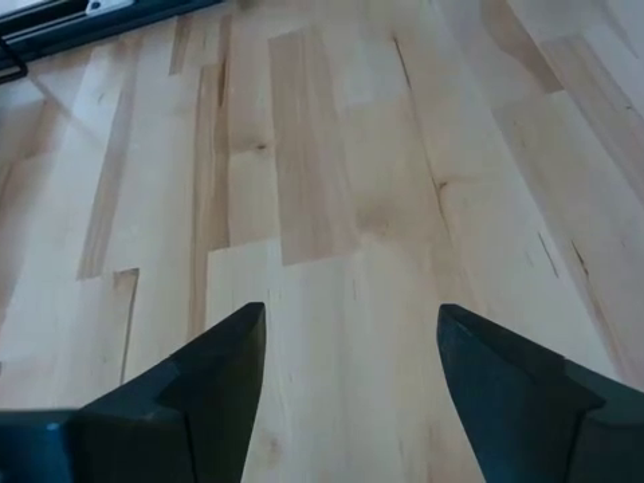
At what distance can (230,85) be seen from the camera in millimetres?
328

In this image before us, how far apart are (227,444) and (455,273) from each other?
0.156 metres

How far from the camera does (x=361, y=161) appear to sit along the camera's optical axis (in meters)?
0.258

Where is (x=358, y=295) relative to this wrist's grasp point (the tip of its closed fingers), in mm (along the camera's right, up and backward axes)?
(10, -6, -103)

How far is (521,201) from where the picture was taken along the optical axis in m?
0.221

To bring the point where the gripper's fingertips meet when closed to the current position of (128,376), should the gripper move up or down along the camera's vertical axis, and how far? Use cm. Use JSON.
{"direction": "down", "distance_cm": 4.8}

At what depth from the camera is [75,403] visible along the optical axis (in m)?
0.215

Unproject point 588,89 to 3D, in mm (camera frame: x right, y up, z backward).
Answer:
(153, 87, -251)

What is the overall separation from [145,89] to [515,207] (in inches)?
11.59

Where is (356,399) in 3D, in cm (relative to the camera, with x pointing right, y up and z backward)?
(1.5, -6.8, -18.7)

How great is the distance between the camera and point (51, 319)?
0.807 ft

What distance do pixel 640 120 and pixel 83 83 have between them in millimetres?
413

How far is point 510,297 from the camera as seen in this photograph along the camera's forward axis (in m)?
0.196

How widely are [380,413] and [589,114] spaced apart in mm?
197

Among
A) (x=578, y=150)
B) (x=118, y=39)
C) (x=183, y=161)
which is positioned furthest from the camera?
(x=118, y=39)

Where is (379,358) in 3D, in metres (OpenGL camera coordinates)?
(0.025, -0.053, -0.194)

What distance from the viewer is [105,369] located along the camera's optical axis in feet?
0.725

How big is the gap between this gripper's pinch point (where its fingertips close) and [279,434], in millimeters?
102

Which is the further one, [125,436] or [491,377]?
[491,377]

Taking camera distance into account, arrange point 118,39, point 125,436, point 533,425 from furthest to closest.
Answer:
point 118,39
point 533,425
point 125,436

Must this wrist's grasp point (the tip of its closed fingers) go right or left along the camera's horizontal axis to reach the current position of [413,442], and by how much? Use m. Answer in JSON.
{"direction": "right", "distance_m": 0.029}

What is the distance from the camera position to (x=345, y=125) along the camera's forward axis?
0.910ft

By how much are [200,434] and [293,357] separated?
14.2 centimetres

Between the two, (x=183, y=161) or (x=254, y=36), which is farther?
(x=254, y=36)

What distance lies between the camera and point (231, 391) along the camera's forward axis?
0.253 feet

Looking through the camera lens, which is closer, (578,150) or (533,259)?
(533,259)

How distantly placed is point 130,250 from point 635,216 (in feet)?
0.882
